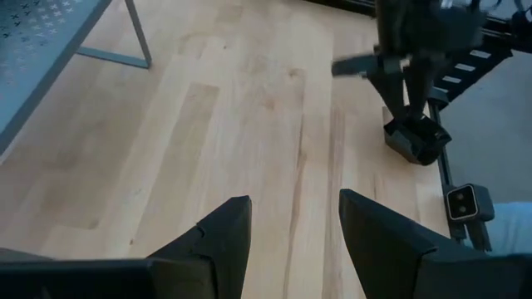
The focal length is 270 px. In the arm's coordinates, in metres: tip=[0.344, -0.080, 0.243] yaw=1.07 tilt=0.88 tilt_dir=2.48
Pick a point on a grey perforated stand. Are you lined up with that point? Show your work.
Grey perforated stand: pixel (50, 46)
Where the gripper would land, going straight down: (239, 268)
Offset right in the picture ≈ -0.190 m
Offset up in the picture ≈ 0.162 m
Picture right, in the arm's axes = (cos(yaw), sin(yaw)) = (cos(1.07), sin(1.07)) = (0.480, 0.877)
Picture up, in the arm's axes = (-sin(yaw), cos(yaw)) = (-0.877, 0.480)
Move = offset right × picture right + offset up × picture up = -0.190 × (0.480, 0.877) + 0.162 × (-0.877, 0.480) = (-0.233, -0.089) m
Target = tip + move = (0.344, -0.080) + (-0.233, -0.089) = (0.111, -0.169) m
Length of the move = √((-0.233)² + (-0.089)²) = 0.249 m
Lined up (within 0.02 m)? 0.249 ≥ 0.02, so no
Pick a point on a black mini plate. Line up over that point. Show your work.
Black mini plate: pixel (416, 139)
Where the gripper would land, going straight down: (239, 268)
Offset right in the picture ≈ 0.258 m
Offset up in the picture ≈ 0.182 m
Picture right, in the arm's axes = (cos(yaw), sin(yaw)) = (cos(1.07), sin(1.07)) = (0.480, 0.877)
Picture up, in the arm's axes = (-sin(yaw), cos(yaw)) = (-0.877, 0.480)
Move = offset right × picture right + offset up × picture up = 0.258 × (0.480, 0.877) + 0.182 × (-0.877, 0.480) = (-0.036, 0.314) m
Target = tip + move = (0.344, -0.080) + (-0.036, 0.314) = (0.308, 0.234) m
Length of the move = √((-0.036)² + 0.314²) = 0.316 m
Lined up before the move (within 0.02 m)? 0.316 ≥ 0.02, so no
